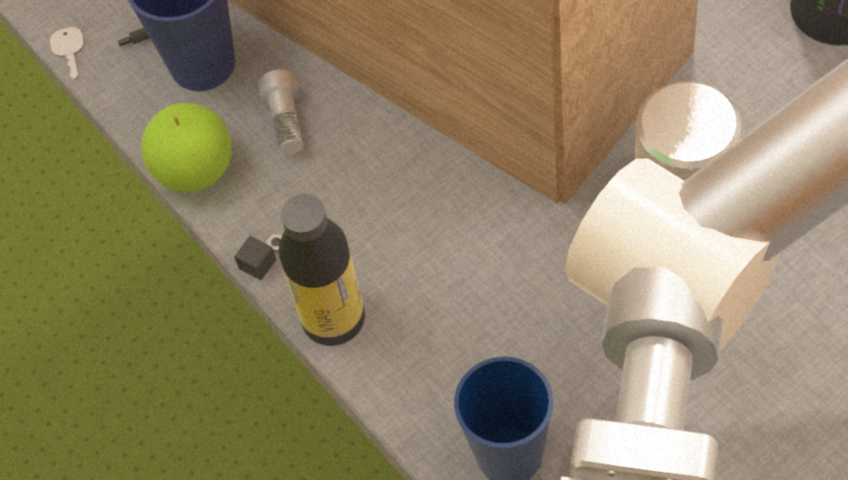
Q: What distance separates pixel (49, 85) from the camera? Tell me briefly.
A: From the lens, pixel (49, 85) is about 2.59 m away.
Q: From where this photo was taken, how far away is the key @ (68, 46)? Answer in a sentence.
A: The distance from the camera to the key @ (68, 46) comes out to 1.44 m.
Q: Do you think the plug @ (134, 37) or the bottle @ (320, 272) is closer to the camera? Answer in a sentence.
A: When the plug @ (134, 37) and the bottle @ (320, 272) are compared by distance to the camera, the closer is the bottle.
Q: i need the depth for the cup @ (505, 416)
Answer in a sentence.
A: Looking through the camera, the cup @ (505, 416) is about 1.23 m away.
